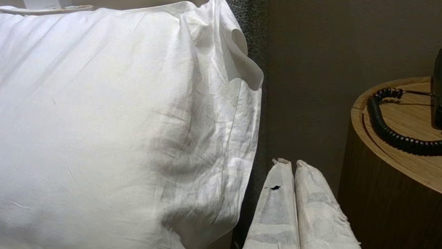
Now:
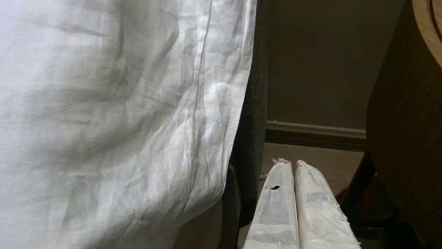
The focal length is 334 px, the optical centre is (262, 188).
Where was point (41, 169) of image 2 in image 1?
[154, 171]
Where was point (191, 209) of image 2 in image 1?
[218, 222]
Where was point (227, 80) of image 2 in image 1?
[241, 157]
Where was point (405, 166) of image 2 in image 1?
[363, 218]
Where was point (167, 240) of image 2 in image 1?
[203, 240]
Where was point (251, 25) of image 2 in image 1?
[256, 127]
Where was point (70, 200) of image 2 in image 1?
[164, 189]
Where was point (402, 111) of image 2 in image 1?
[354, 180]
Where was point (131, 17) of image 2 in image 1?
[195, 116]
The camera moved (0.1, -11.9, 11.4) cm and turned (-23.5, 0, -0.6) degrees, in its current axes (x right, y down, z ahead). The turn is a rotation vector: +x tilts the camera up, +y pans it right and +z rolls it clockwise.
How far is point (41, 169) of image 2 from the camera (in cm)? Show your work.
Match in image 1: (154, 171)
Lens distortion: small
With the camera's turn undone = (154, 171) rotated by (23.5, 0, 0.6) degrees = (142, 21)
Shift in y = 21 − 169 = -148 px
Pixels from centre = 21 − 188 = -167 px
Depth = (focal length × move down − pixels from centre × move ahead) ÷ shift = (334 × (-11.9) − (-167) × 11.4) ÷ (-148) = (-3974.6 − (-1903.8)) ÷ (-148) = -2070.8 ÷ (-148) = 14.0 cm
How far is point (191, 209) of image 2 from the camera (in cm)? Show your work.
Match in image 1: (218, 222)
Lens distortion: small
With the camera's turn undone = (218, 222) rotated by (23.5, 0, 0.6) degrees = (216, 81)
Shift in y = 81 − 209 = -128 px
Pixels from centre = 81 − 188 = -107 px
Depth = (focal length × move down − pixels from centre × move ahead) ÷ shift = (334 × (-11.9) − (-107) × 11.4) ÷ (-128) = (-3974.6 − (-1219.8)) ÷ (-128) = -2754.8 ÷ (-128) = 21.5 cm
